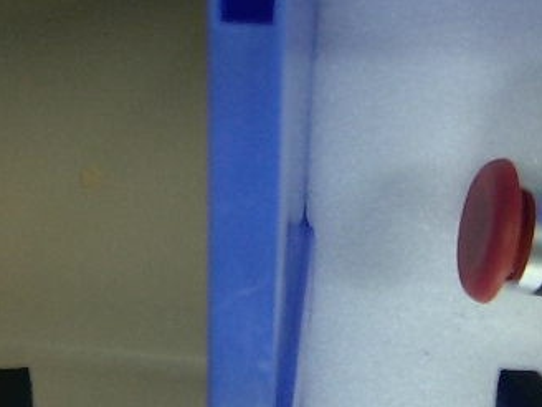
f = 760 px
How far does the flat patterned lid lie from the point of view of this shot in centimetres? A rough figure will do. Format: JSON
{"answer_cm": null}
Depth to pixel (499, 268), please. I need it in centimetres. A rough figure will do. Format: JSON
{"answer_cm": 20}
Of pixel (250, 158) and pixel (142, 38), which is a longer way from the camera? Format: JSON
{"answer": "pixel (142, 38)"}
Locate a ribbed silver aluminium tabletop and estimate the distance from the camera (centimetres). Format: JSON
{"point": null, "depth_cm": null}
